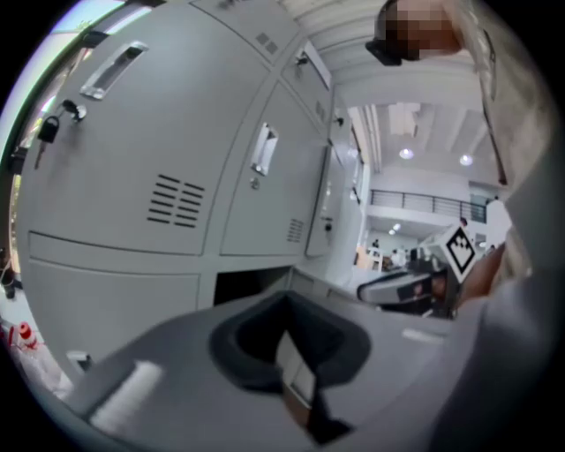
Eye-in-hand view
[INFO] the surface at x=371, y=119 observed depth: 318.8 cm
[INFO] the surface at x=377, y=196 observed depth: 539.5 cm
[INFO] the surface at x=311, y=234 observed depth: 44.0 cm
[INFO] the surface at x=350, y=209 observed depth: 69.3 cm
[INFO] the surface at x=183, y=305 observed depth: 16.6 cm
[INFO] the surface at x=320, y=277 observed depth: 32.7 cm
